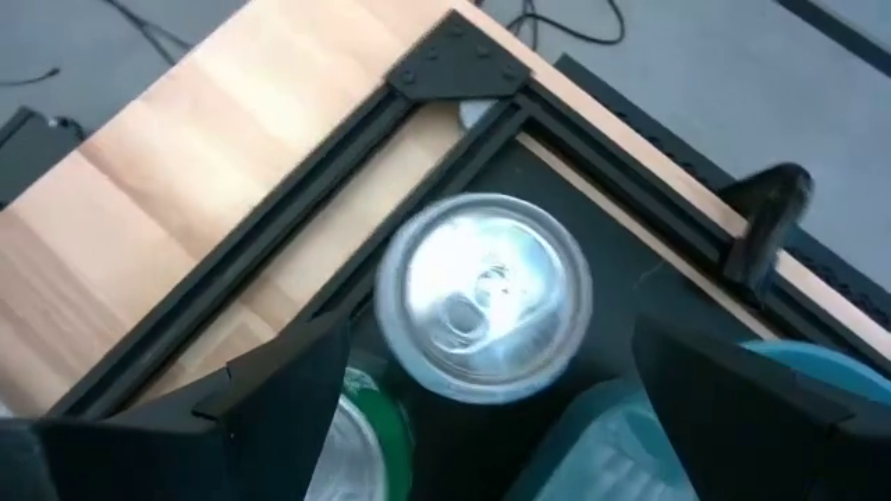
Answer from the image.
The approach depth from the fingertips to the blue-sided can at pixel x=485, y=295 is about 2.3 cm.
